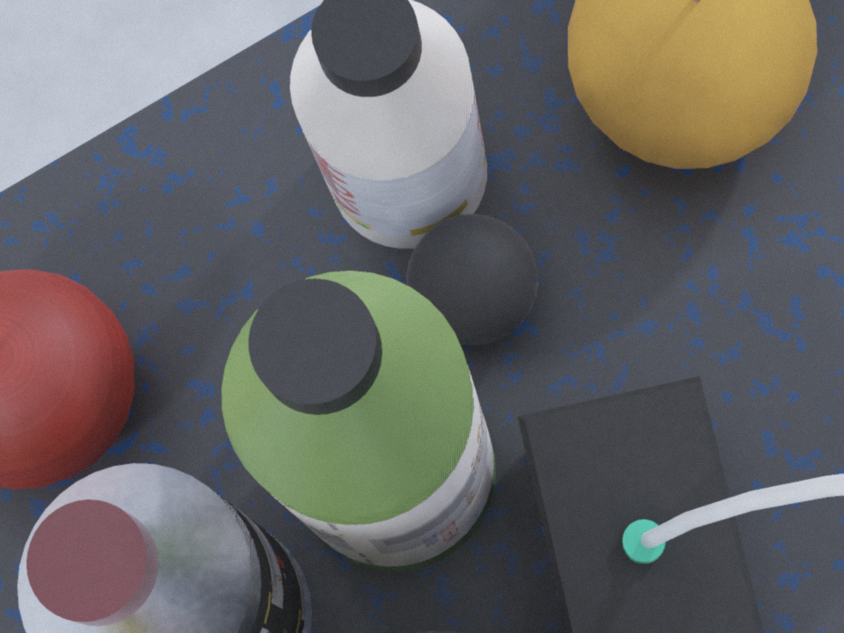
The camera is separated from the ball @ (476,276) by 59 centimeters.
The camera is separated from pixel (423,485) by 48 centimeters.
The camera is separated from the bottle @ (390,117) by 54 centimeters.
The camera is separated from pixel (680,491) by 55 centimeters.
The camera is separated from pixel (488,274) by 59 centimeters.
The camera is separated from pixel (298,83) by 55 centimeters.
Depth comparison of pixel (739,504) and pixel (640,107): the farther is pixel (640,107).
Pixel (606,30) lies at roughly 58 centimeters from the camera.
